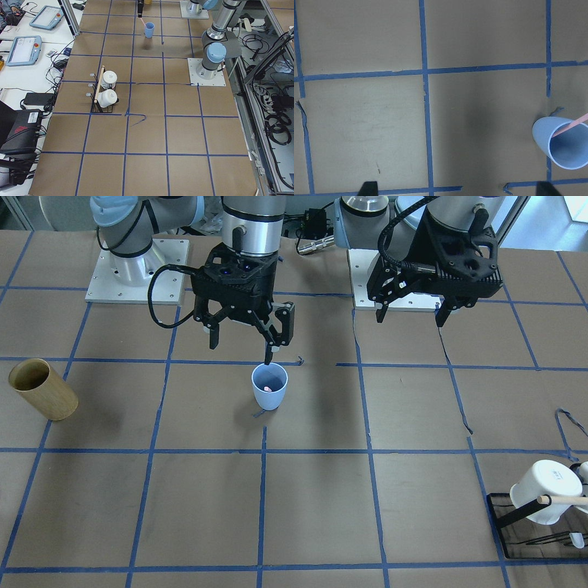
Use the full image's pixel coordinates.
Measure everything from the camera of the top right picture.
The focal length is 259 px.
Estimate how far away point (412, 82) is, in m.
0.506
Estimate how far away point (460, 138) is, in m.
0.519
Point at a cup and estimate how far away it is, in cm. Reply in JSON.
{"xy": [567, 144], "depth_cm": 47.9}
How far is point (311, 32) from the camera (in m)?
0.494
